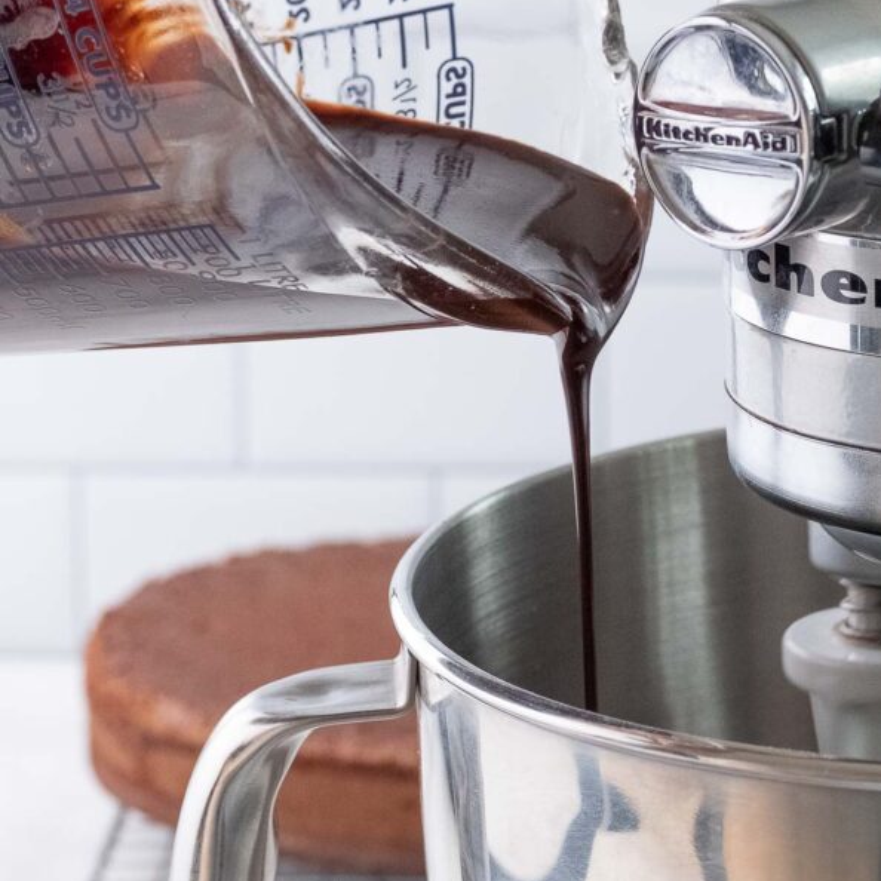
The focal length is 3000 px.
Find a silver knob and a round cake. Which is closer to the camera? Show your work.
Silver knob: at (734, 131), depth ~ 66.7 cm
Round cake: at (239, 654), depth ~ 101.7 cm
Depths: 66.7 < 101.7
Answer: silver knob
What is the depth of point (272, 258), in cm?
70.8
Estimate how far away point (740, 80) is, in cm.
66.8
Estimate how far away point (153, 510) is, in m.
1.451
